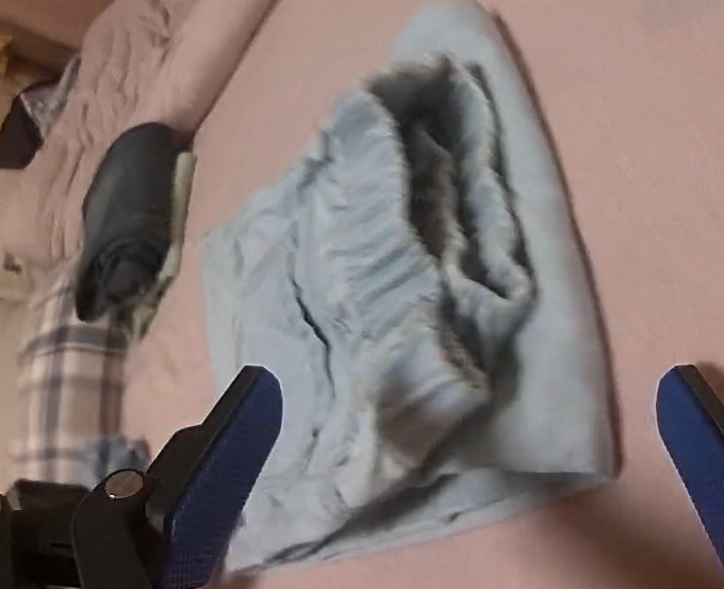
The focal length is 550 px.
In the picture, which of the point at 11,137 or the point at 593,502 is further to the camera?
the point at 11,137

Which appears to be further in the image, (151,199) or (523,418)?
(151,199)

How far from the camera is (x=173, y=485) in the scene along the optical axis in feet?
0.29

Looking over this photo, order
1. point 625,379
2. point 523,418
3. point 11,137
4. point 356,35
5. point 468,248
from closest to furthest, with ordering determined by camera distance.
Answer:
point 625,379 → point 523,418 → point 468,248 → point 356,35 → point 11,137

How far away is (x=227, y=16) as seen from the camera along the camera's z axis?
1.828 ft

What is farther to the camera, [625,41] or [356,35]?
[356,35]

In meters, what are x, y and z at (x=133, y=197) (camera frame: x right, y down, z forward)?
(-0.283, -0.107, 0.616)

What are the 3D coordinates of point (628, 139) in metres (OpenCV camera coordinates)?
(0.068, -0.039, 0.124)

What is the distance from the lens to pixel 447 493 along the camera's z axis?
0.16 m

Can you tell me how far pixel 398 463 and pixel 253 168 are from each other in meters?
0.34

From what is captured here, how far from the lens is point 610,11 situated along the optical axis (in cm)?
13.5

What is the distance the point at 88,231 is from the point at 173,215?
0.15 m

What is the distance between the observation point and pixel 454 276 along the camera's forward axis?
0.15 m

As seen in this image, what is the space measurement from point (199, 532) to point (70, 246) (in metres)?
1.03

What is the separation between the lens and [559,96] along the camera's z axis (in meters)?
0.15

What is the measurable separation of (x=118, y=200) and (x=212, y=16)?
24.7cm

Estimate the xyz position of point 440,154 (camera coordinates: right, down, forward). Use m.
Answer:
(0.025, -0.045, 0.172)

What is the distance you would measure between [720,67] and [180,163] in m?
0.66

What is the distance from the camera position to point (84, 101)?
1069 millimetres

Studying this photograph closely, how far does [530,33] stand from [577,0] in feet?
0.07

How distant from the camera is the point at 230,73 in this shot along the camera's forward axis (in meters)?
0.63

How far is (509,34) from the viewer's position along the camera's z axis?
179 millimetres

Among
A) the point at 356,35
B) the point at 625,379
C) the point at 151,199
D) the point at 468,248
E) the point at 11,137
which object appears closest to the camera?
the point at 625,379
